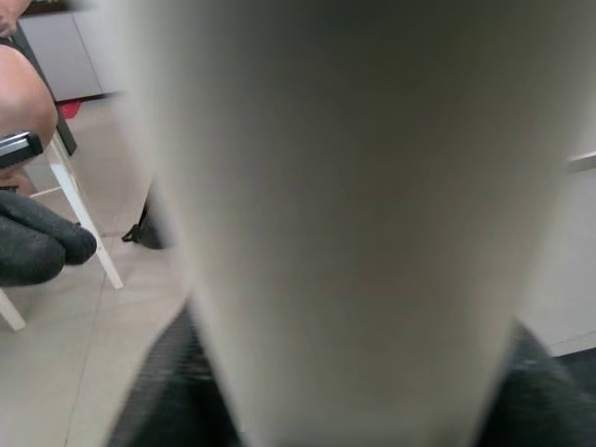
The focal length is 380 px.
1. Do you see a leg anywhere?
yes
